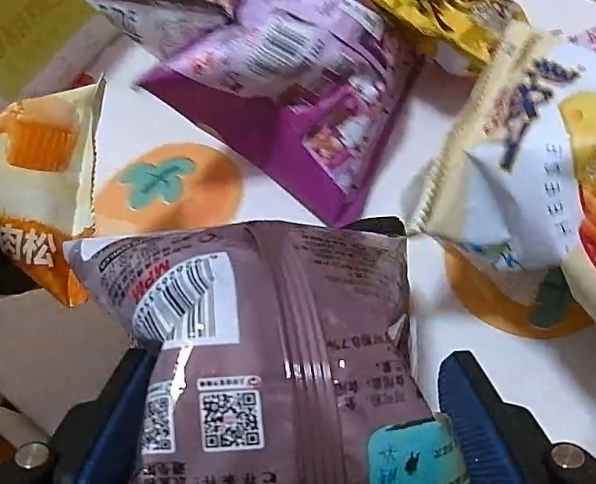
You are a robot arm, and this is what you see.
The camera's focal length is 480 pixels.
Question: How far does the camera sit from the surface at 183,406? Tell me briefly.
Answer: Looking through the camera, the surface at 183,406 is about 0.082 meters away.

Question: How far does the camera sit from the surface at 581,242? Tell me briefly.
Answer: Looking through the camera, the surface at 581,242 is about 0.124 meters away.

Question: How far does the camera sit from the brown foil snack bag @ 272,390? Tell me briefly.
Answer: Looking through the camera, the brown foil snack bag @ 272,390 is about 0.083 meters away.

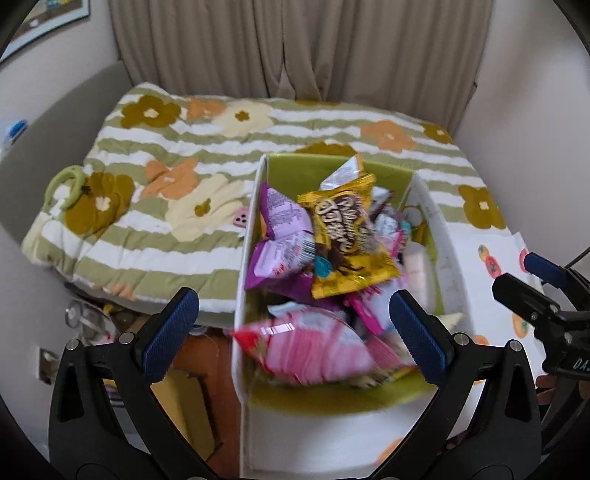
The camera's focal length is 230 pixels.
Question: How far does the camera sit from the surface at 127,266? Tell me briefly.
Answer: Looking through the camera, the surface at 127,266 is about 0.495 meters away.

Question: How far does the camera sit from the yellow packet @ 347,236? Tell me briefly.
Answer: Looking through the camera, the yellow packet @ 347,236 is about 0.210 meters away.

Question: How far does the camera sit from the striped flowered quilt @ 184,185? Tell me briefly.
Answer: Looking through the camera, the striped flowered quilt @ 184,185 is about 0.688 meters away.

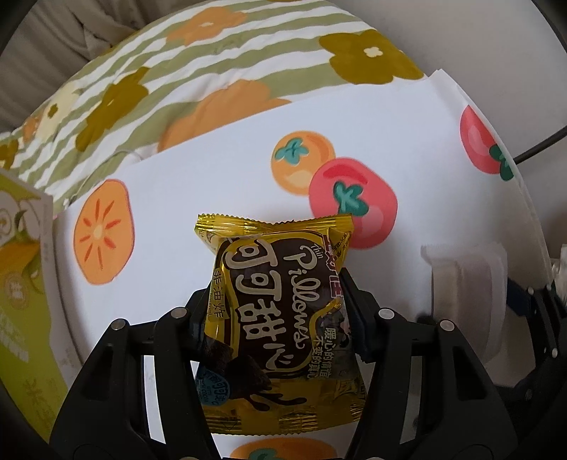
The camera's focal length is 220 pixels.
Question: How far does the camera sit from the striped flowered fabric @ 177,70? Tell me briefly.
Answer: Looking through the camera, the striped flowered fabric @ 177,70 is about 0.418 meters away.

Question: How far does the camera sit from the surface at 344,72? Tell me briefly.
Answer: Looking through the camera, the surface at 344,72 is about 0.392 meters away.

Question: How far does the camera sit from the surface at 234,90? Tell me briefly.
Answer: Looking through the camera, the surface at 234,90 is about 0.387 meters away.

